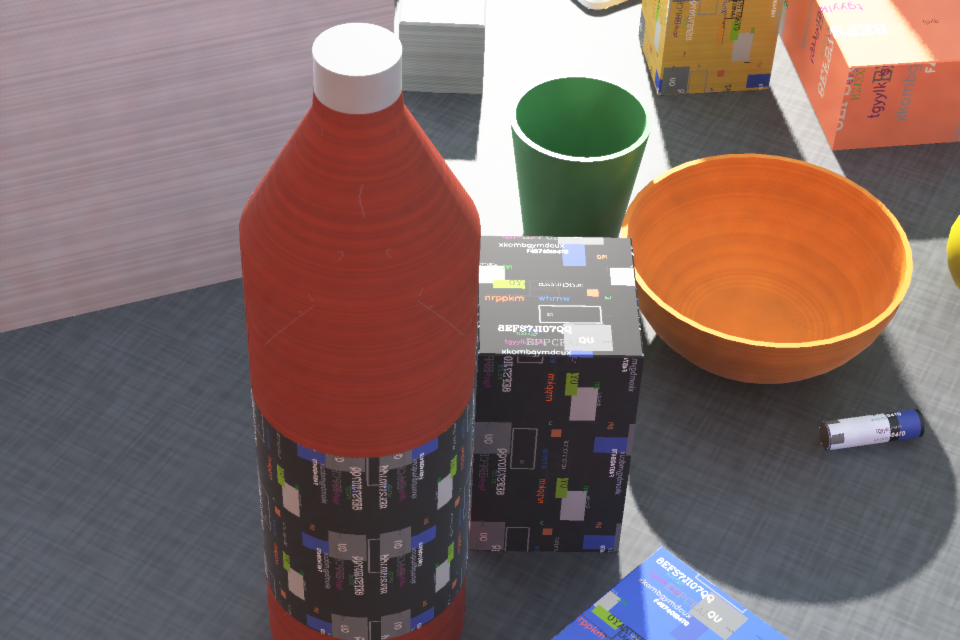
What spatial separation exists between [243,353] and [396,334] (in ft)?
1.022

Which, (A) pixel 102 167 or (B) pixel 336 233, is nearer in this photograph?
(B) pixel 336 233

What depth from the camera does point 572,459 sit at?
2.673 ft

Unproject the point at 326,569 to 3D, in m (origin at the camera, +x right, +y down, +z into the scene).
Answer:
(-0.062, 0.101, 0.742)

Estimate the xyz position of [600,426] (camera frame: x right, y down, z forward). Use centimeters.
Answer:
(5.2, 4.6, 80.0)

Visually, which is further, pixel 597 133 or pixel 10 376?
pixel 597 133

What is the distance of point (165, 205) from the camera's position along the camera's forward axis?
93.7 centimetres

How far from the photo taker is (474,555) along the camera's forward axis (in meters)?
0.858

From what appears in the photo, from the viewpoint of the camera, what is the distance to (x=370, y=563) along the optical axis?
737 mm

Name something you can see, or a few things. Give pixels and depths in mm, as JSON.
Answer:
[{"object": "block", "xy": [443, 45], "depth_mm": 1086}, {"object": "box", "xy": [554, 393], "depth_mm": 785}]

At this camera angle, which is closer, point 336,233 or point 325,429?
point 336,233

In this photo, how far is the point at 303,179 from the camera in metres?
0.633

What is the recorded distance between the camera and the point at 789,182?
0.985m

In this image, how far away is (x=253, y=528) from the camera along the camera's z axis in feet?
2.838

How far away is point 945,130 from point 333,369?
21.71 inches

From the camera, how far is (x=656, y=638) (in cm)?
74.8

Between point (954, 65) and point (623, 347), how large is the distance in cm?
38.2

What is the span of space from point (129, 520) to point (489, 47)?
42.2 centimetres
